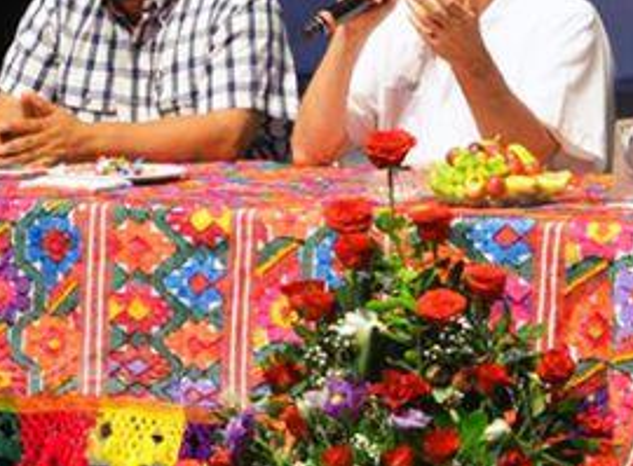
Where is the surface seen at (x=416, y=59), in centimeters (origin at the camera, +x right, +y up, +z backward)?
(18, 30, -845)

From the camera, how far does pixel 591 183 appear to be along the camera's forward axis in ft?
25.5

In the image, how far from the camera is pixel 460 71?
25.8ft

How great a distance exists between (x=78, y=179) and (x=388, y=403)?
1310 mm

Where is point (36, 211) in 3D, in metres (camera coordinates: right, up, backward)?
(-0.44, 0.03, -7.51)

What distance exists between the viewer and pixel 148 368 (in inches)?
292

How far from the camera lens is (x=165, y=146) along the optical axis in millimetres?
8688

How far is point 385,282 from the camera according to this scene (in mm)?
6804

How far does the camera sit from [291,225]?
7.22m

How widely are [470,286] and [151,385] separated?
83 cm

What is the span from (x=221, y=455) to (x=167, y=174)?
111 cm

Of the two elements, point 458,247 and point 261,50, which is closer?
point 458,247

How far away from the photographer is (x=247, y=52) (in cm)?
891

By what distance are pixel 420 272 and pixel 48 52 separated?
2512mm

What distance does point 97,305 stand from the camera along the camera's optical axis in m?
7.46

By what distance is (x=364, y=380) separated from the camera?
670cm

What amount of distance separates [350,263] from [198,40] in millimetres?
2265

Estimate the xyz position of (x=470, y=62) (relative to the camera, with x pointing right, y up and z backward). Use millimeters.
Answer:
(250, 279, -7840)

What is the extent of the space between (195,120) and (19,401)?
132cm

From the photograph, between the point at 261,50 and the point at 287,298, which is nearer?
the point at 287,298

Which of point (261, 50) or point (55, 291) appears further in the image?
point (261, 50)
